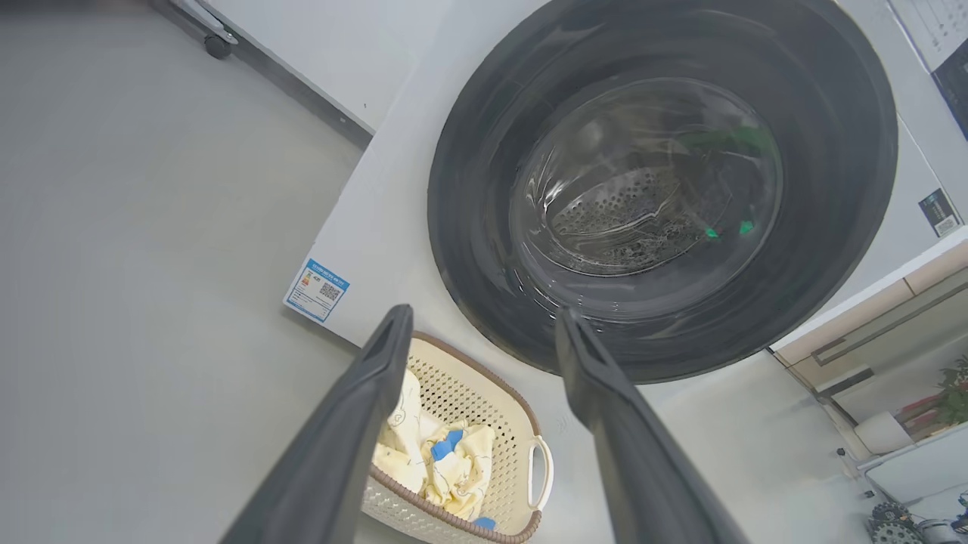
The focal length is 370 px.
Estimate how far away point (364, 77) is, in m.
0.984
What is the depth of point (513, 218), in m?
0.461
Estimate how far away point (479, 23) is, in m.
0.343
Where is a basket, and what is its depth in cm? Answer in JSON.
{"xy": [465, 394], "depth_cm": 60.4}
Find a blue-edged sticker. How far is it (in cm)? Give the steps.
Pixel: (321, 288)
Opposite edges: (299, 280), (336, 303)
Size in pixels = √((336 − 299)² + (303 − 280)²) = 44 px
Real size ≈ 6.2 cm
Distance = focal length × real size ÷ size in pixels = 370 × 6.2 ÷ 44 = 52.1 cm
